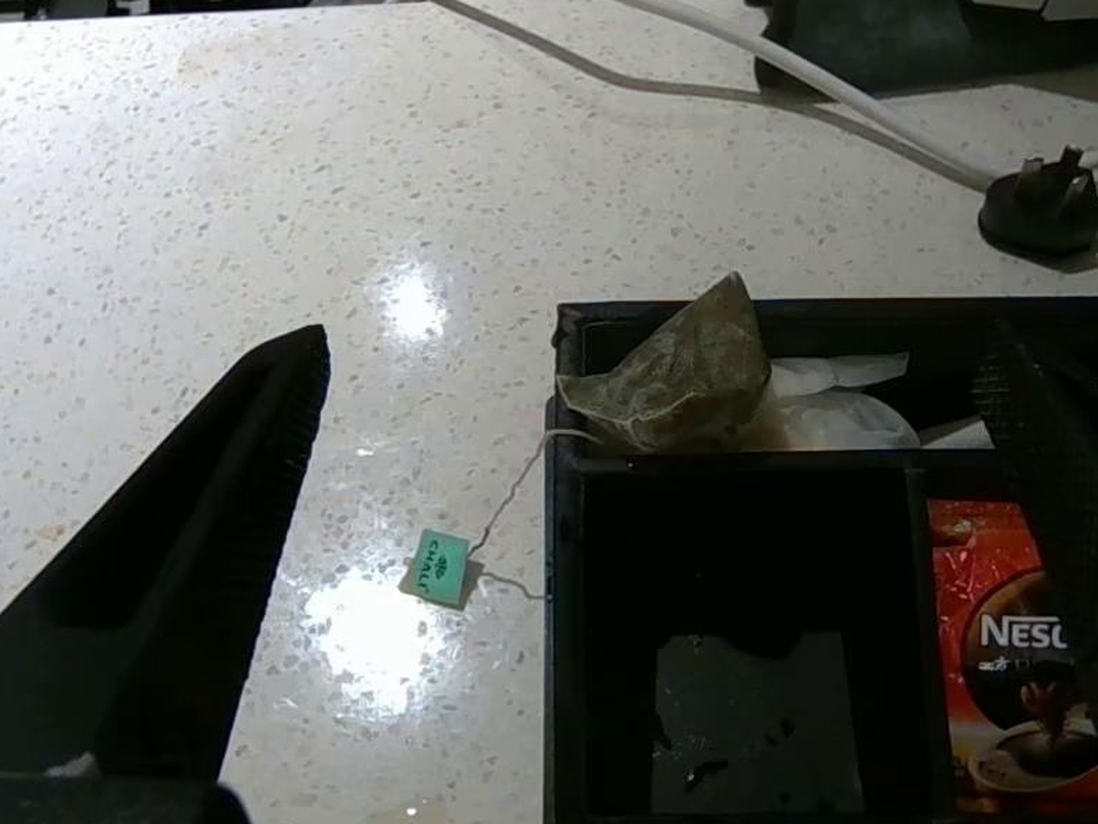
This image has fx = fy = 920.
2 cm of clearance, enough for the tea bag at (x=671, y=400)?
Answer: no
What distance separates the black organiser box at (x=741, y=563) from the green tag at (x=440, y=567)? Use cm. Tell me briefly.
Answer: Straight line: 9.2 cm.
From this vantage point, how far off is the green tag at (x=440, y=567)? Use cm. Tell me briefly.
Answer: It's about 27.4 cm away.
